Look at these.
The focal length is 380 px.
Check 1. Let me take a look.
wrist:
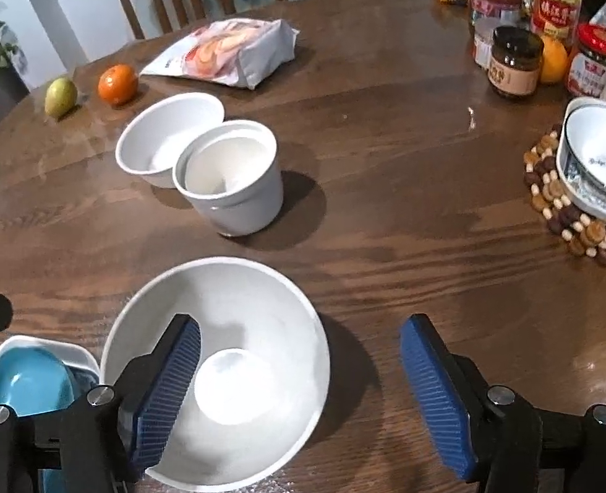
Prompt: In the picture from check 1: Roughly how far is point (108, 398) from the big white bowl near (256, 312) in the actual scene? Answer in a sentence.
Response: It comes to 6.6 inches.

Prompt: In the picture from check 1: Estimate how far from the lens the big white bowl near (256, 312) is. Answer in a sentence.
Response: The big white bowl near (256, 312) sits about 9.6 inches away.

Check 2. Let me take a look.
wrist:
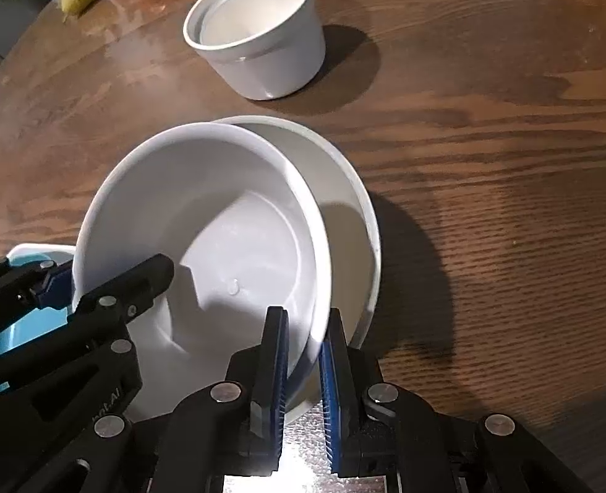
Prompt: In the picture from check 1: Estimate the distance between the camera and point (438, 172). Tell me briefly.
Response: About 12.7 inches.

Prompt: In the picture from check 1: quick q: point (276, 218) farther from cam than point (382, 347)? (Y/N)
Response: Y

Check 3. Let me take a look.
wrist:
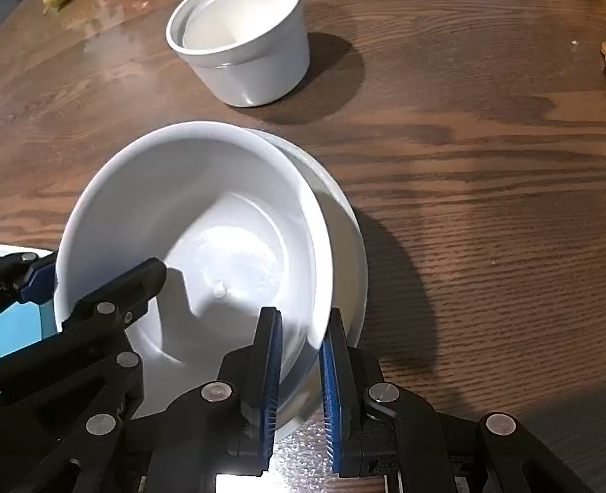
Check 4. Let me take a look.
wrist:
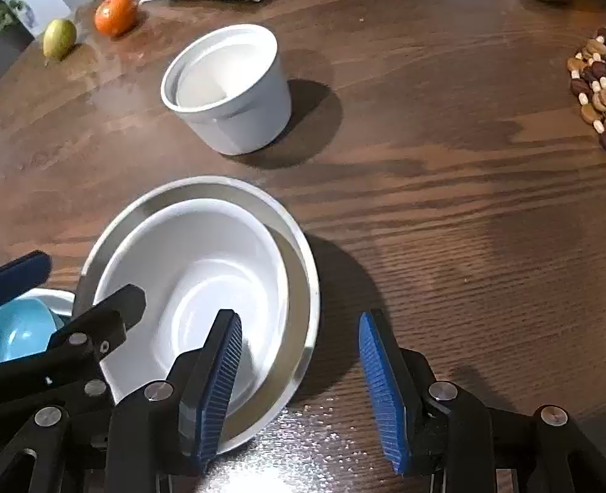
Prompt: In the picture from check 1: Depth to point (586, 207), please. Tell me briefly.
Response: 9.1 inches, roughly.

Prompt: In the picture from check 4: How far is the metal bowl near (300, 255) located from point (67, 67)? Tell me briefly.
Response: Approximately 20.0 inches.

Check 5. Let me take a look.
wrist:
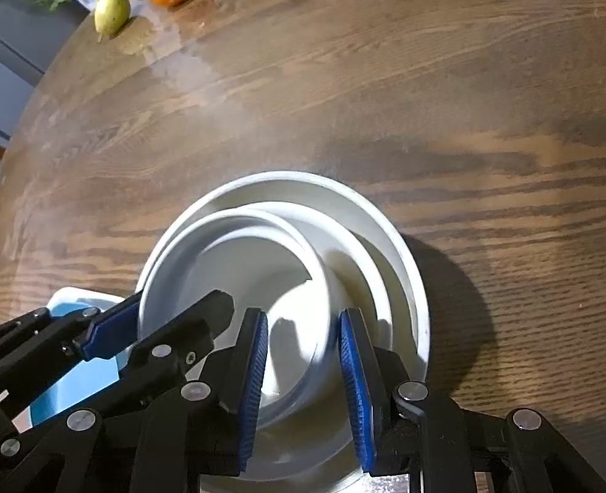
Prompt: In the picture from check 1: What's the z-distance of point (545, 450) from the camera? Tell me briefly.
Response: About 2.5 inches from the camera.

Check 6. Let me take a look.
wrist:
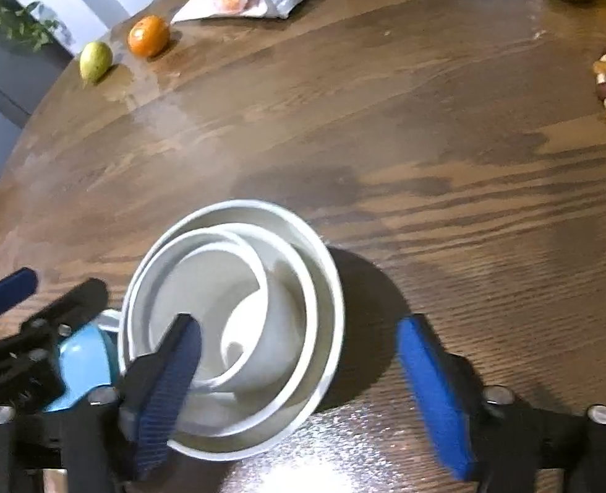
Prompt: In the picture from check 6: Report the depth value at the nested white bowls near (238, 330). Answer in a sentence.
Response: I'd estimate 9.1 inches.

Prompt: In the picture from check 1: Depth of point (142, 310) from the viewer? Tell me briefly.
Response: 9.2 inches.

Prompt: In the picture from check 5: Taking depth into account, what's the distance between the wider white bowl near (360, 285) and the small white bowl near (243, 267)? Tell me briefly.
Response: roughly 2.0 inches

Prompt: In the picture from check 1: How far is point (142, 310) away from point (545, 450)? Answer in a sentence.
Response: I get 9.1 inches.

